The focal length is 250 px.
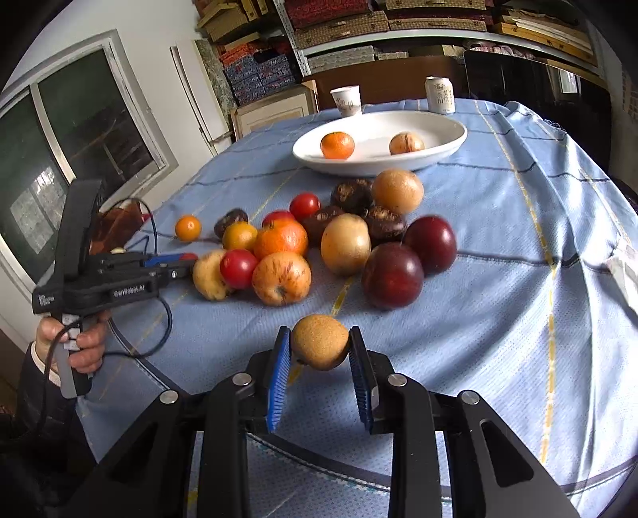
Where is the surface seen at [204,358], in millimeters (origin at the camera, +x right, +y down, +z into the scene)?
(-82, 61, 153)

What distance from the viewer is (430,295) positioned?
15.0cm

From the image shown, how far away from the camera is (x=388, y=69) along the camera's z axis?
36.92 inches

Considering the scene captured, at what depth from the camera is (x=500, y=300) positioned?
0.128 m

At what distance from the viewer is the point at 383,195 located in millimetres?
198

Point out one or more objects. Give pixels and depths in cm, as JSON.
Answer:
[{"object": "rough brown ball", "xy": [320, 342], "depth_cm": 10.4}]

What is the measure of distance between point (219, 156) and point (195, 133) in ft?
3.418

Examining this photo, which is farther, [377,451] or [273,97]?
[273,97]

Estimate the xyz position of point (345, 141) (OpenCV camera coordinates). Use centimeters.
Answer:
(3.3, -17.0, 28.9)

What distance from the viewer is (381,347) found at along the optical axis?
0.133m

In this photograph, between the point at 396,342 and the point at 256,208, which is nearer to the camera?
the point at 396,342

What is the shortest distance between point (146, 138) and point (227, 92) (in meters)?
0.688

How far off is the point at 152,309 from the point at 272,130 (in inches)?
25.76

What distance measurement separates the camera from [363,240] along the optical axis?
16.4 centimetres

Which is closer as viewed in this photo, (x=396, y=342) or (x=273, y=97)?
(x=396, y=342)

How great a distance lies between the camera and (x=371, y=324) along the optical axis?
14.7 centimetres

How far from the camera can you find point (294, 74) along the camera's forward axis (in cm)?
118.0

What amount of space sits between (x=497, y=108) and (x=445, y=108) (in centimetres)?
18.2
